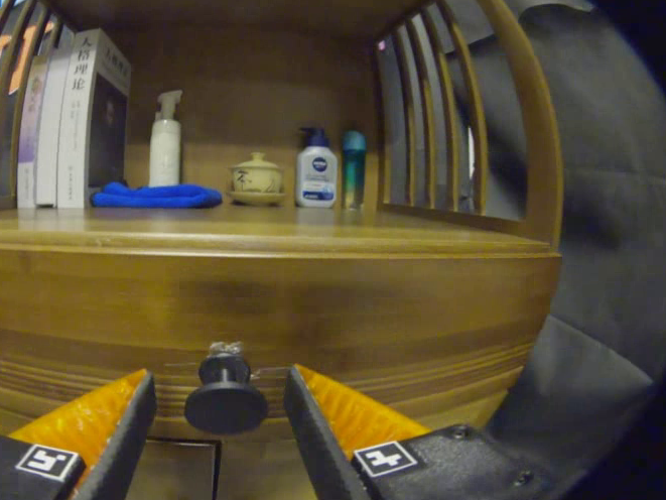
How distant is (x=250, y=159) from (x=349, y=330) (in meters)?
0.400

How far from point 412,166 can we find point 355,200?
0.398 ft

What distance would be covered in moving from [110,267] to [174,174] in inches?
13.42

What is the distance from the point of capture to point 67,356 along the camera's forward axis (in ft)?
0.375

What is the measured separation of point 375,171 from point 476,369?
0.418 m

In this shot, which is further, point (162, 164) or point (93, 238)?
point (162, 164)

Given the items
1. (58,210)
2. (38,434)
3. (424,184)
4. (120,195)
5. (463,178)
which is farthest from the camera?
(424,184)

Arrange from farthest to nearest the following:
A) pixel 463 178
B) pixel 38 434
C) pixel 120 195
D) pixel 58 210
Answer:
1. pixel 463 178
2. pixel 120 195
3. pixel 58 210
4. pixel 38 434

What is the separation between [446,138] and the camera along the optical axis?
36.4 cm

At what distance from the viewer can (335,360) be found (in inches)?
6.46

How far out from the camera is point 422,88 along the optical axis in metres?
0.389

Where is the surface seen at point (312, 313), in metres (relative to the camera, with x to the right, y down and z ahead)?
(-0.009, 0.034, 0.154)

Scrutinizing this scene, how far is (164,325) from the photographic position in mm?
130

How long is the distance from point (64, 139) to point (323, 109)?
404mm

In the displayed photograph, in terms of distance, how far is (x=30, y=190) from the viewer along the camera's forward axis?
0.242m

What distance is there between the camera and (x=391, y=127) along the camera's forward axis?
0.502m

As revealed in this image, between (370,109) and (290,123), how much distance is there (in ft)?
0.513

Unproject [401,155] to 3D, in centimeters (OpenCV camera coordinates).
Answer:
(11.7, -16.4, 48.8)

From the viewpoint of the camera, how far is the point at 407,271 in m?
0.169

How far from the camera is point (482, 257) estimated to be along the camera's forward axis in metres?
0.190

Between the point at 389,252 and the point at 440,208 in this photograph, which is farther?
the point at 440,208

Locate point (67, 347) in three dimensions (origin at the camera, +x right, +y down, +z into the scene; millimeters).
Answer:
(-126, 59, 114)
